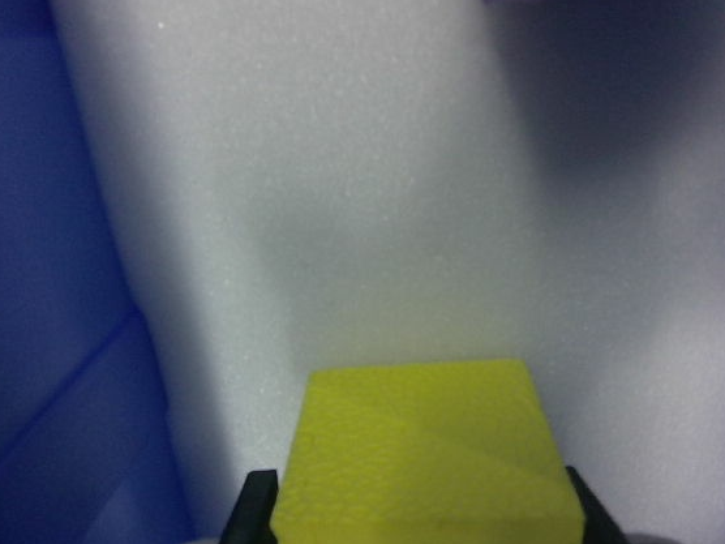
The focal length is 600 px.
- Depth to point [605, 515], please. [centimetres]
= 12.2
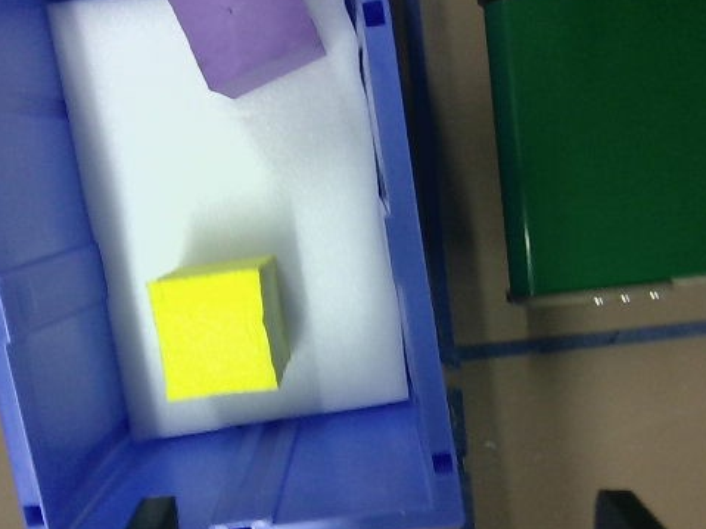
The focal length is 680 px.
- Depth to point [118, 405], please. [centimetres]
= 39.5
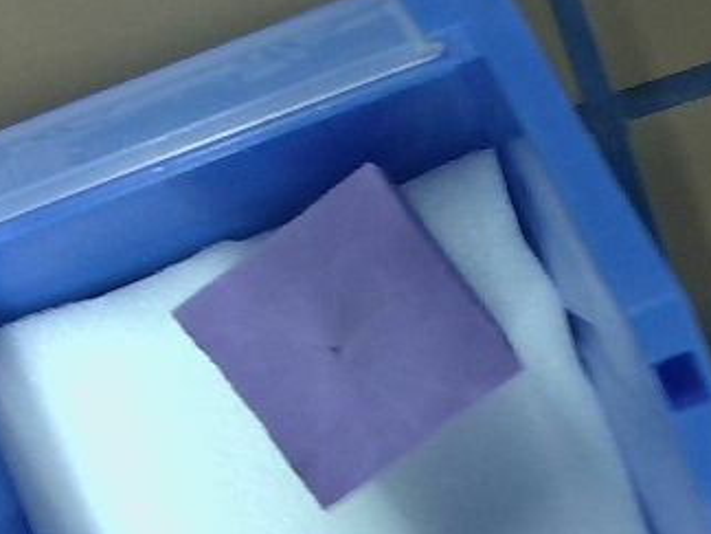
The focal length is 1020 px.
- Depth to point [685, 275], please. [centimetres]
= 32.1
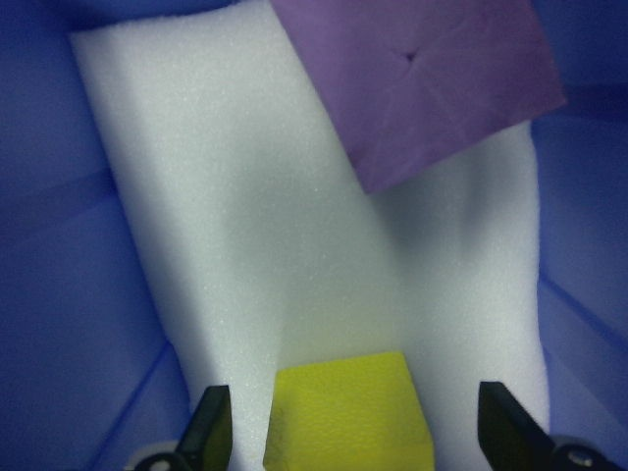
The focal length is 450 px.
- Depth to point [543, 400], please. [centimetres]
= 21.6
